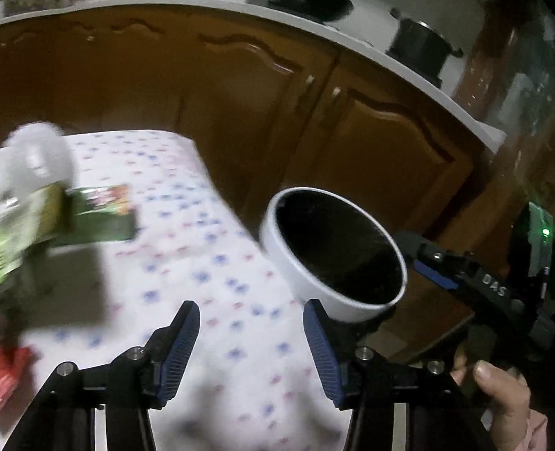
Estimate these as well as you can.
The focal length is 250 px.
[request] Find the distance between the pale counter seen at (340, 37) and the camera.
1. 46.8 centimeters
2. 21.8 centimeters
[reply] 1. 46.8 centimeters
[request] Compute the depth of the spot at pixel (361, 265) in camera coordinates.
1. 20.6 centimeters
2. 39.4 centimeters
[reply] 2. 39.4 centimeters
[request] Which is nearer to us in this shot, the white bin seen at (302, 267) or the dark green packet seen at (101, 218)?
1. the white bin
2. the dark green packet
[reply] 2. the dark green packet
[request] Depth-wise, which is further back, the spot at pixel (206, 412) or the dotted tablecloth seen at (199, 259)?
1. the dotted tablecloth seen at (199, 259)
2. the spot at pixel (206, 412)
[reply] 1. the dotted tablecloth seen at (199, 259)
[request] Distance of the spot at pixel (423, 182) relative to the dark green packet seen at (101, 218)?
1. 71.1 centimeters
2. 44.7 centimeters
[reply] 1. 71.1 centimeters
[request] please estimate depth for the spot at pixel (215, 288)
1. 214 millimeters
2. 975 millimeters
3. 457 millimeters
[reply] 1. 214 millimeters
